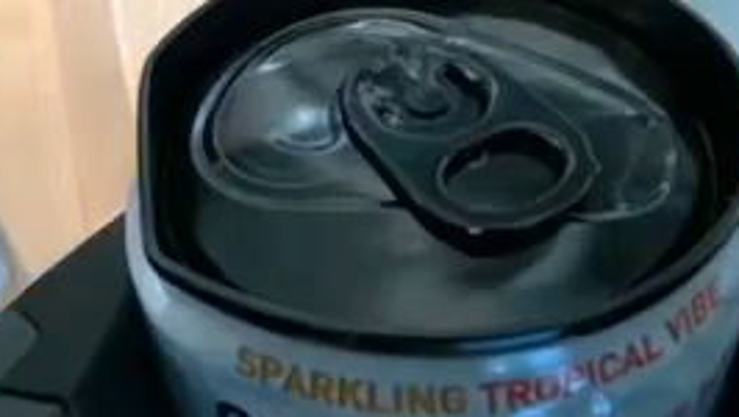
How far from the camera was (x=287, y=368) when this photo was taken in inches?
2.77

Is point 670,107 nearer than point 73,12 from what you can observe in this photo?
Yes

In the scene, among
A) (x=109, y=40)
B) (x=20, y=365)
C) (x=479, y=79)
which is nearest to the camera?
(x=20, y=365)

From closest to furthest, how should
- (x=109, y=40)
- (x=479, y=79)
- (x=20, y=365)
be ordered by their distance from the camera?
(x=20, y=365), (x=479, y=79), (x=109, y=40)

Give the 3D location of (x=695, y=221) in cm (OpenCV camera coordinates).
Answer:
(2.8, 0.1, 7.9)

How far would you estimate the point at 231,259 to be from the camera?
7.8 centimetres

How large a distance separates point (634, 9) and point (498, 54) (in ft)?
0.05

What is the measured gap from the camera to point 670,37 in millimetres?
91

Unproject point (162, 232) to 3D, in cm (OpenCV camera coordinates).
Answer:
(-1.8, 0.2, 7.9)

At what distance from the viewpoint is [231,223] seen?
0.264 feet

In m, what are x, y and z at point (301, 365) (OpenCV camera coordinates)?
(-0.005, 0.012, 0.070)

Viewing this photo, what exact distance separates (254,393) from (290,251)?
0.01 meters

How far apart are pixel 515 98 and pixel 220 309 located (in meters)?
0.04

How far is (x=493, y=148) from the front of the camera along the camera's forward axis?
83 millimetres

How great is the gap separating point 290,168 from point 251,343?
0.02 m

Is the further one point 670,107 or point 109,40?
point 109,40

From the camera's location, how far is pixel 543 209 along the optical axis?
0.08m

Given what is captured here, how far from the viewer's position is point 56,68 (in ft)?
1.71

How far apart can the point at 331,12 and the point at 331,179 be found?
24mm

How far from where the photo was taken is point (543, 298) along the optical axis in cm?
7.3

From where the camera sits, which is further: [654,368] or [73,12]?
[73,12]

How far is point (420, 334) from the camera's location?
66 mm
